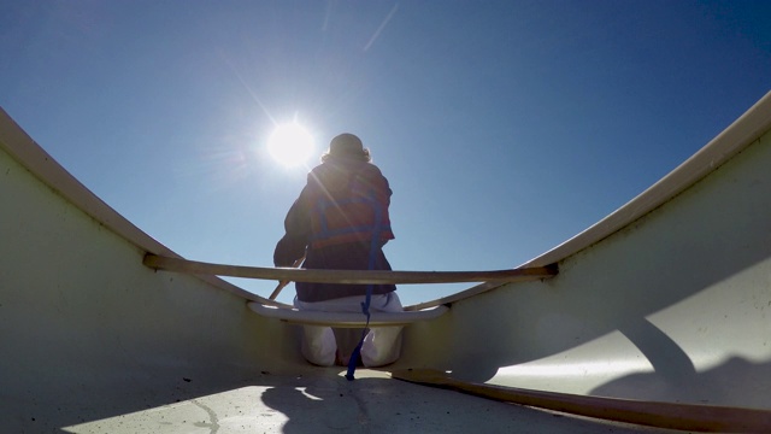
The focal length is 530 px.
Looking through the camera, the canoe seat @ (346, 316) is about 206 cm away.
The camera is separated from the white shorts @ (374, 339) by 242 cm.
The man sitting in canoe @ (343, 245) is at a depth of 239 cm.
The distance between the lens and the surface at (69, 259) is 143 cm.
